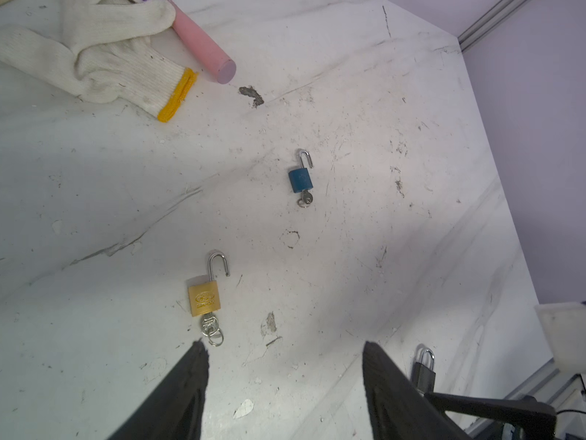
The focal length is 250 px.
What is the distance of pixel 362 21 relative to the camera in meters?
0.45

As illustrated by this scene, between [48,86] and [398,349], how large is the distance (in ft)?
1.46

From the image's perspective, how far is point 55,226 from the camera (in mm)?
189

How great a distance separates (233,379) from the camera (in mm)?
224

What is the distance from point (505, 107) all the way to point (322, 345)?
69.5 cm

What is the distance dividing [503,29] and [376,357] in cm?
84.1

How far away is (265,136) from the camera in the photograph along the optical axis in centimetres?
29.6

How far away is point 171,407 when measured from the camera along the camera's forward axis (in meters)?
0.07

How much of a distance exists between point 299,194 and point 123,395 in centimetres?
23.5

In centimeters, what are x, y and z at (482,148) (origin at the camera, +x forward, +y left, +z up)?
(56.2, -42.7, 15.1)

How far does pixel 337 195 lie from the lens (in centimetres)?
32.8

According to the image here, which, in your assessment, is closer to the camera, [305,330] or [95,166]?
[95,166]

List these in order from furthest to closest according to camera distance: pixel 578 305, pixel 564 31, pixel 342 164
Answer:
pixel 564 31, pixel 342 164, pixel 578 305

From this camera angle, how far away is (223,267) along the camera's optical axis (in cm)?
24.1

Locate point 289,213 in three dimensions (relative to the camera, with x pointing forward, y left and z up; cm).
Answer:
(28.8, 0.4, 0.7)

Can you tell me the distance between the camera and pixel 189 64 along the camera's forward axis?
269 mm

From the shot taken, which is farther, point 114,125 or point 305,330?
point 305,330
